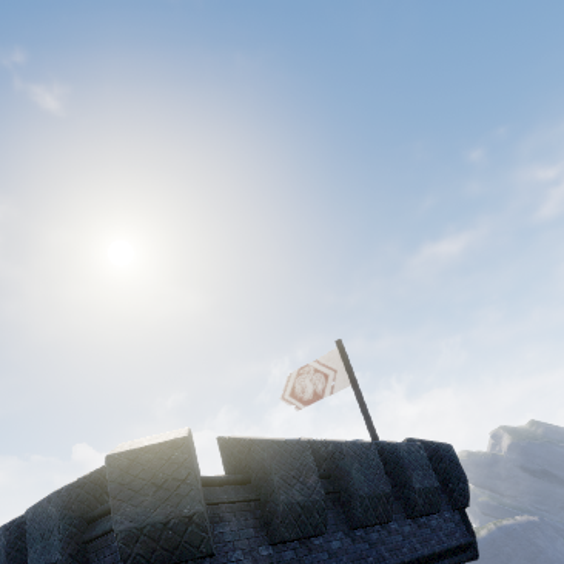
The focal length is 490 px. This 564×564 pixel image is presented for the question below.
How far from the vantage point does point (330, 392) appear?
54.6 ft

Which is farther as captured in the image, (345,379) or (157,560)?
(345,379)

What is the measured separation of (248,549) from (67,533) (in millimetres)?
3250

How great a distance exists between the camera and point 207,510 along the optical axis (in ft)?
24.6

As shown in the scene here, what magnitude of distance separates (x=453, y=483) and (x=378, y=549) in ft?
15.8

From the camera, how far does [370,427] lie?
15349mm

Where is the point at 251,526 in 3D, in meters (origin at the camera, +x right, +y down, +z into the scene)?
(-0.52, 4.39, 8.03)

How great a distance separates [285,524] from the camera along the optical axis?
26.7ft

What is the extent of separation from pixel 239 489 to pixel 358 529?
11.2ft

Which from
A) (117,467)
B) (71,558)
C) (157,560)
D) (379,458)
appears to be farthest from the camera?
(379,458)

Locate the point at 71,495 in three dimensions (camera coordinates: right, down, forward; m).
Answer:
(-3.90, 4.07, 8.21)

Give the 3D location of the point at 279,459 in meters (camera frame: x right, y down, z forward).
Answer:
(-0.06, 3.45, 8.78)

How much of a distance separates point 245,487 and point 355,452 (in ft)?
10.5

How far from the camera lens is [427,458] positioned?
13175 mm

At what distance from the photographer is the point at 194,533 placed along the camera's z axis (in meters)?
6.70

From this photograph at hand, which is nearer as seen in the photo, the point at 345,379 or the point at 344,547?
the point at 344,547

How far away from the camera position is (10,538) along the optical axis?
9061mm

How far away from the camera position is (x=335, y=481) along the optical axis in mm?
10464

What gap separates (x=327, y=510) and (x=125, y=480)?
4.69 meters

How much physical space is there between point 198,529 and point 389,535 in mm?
5935

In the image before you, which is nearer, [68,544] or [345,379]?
[68,544]

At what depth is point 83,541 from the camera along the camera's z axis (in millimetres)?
7793

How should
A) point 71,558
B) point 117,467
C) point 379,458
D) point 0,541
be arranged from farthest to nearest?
point 379,458 > point 0,541 > point 71,558 > point 117,467
